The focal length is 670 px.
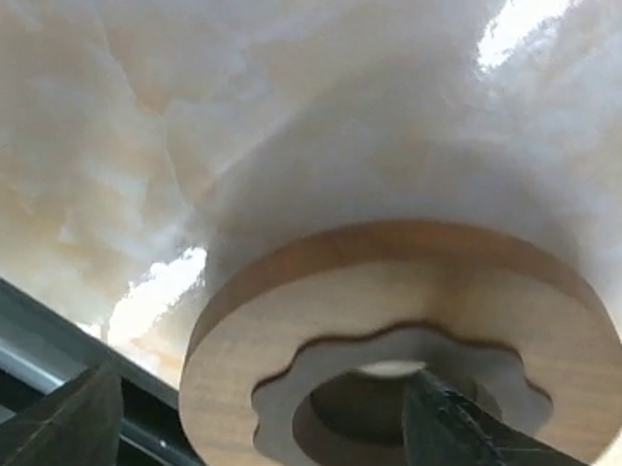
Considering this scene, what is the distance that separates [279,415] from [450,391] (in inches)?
1.66

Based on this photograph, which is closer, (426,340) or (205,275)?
(426,340)

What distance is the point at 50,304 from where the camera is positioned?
6.53 inches

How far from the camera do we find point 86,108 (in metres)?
0.132

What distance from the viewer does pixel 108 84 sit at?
0.128 meters

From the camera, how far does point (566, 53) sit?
0.410ft

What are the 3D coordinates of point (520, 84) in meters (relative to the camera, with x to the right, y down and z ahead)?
(0.038, -0.027, 0.129)

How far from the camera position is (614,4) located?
0.392ft

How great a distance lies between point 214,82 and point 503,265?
0.063 meters

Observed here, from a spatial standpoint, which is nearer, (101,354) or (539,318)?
(539,318)

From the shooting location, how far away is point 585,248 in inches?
5.99

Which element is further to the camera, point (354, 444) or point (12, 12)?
point (354, 444)

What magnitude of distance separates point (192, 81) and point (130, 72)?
0.038 feet

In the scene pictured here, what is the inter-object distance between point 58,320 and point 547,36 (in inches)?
5.16

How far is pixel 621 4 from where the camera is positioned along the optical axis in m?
0.120

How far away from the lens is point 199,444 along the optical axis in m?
0.158

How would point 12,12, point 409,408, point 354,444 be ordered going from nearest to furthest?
point 12,12 < point 409,408 < point 354,444

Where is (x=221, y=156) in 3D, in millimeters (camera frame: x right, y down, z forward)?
(-19, -16, 138)

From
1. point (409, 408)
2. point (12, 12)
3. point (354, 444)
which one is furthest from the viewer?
point (354, 444)

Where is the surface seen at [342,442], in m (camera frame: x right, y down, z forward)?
(0.008, 0.053, 0.166)

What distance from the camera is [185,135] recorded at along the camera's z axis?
135 millimetres

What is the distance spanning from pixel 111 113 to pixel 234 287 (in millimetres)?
43
